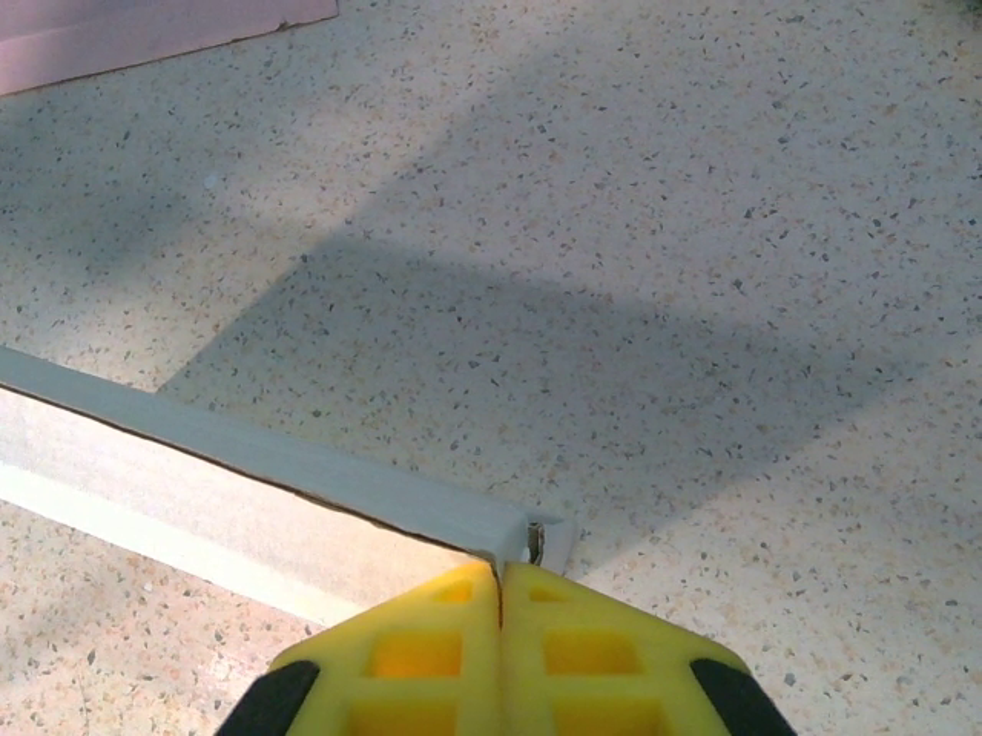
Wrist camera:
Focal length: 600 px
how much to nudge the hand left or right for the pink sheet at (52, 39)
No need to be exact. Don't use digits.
twenty-five centimetres left
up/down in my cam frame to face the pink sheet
up
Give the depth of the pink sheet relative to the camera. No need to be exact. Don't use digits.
thirty-three centimetres
